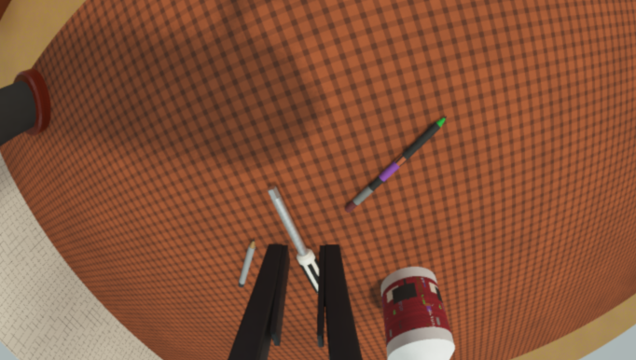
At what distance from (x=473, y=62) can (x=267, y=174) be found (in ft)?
0.686

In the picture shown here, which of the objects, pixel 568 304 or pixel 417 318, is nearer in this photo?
pixel 417 318

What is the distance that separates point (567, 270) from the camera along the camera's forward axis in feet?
1.005

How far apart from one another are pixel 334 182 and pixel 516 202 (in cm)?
19.9

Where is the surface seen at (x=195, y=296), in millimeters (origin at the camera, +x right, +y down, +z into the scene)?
(-182, 172, 379)

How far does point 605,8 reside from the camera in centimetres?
14.5

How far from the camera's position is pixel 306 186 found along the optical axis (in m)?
0.271

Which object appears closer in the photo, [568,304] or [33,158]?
[33,158]

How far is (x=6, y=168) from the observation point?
0.317 m

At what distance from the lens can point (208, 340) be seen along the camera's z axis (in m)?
0.448

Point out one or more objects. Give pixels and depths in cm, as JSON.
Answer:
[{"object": "pen", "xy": [395, 165], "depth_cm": 24.5}, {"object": "screwdriver", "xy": [304, 253], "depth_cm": 29.3}, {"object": "bottle", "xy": [416, 327], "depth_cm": 23.9}]

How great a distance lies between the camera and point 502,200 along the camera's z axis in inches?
10.23

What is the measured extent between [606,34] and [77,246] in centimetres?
78.7

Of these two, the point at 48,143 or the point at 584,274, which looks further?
the point at 584,274

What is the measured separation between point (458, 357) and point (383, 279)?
29.9 cm

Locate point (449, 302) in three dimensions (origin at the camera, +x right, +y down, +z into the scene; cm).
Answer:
(17.6, 16.9, 34.1)

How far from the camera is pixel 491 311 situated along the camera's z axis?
1.151ft

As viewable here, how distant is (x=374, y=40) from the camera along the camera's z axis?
20.3 centimetres
